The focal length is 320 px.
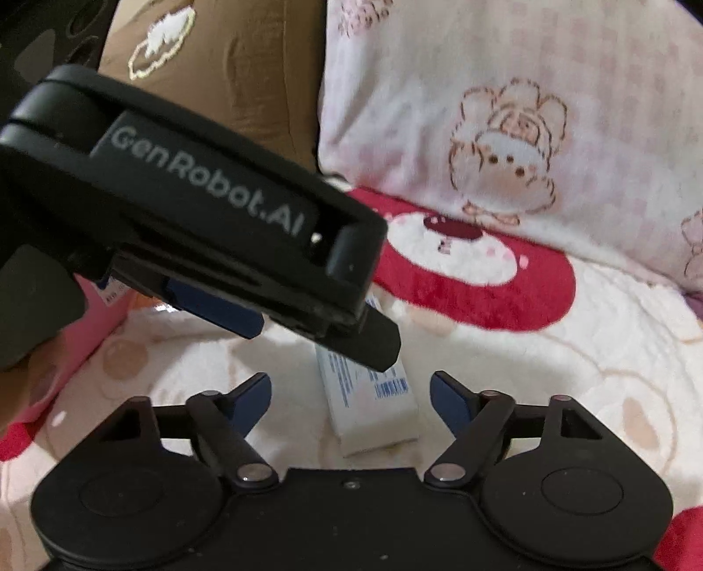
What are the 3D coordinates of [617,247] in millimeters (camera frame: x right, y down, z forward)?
(236, -50, 212)

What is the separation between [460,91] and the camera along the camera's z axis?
8.33 inches

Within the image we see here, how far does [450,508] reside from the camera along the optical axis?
1.88 inches

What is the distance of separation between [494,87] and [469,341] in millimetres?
200

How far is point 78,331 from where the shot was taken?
18.1 cm

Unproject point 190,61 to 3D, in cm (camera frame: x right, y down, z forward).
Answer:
(-17.1, -26.4, 25.2)

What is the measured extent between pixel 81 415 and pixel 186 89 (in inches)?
13.01

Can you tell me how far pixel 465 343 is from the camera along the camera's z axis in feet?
0.603

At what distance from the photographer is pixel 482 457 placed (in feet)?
0.199

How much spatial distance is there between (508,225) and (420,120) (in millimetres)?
115

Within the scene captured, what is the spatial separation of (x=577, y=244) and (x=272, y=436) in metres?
0.273

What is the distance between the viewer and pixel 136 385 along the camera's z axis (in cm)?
17.9

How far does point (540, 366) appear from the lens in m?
0.167

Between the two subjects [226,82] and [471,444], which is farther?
[226,82]

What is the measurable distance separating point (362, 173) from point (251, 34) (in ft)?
0.621

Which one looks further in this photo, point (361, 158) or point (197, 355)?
point (361, 158)

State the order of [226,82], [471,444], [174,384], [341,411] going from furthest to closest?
1. [226,82]
2. [174,384]
3. [341,411]
4. [471,444]

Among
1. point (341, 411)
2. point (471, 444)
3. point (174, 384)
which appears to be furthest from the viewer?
point (174, 384)

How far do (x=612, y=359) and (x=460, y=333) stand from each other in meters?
0.109

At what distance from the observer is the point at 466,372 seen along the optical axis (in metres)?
0.171

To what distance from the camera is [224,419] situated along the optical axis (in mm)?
77

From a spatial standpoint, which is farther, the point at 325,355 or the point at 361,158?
the point at 361,158

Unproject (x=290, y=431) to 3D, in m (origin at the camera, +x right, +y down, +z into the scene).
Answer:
(-0.029, 0.064, 0.155)
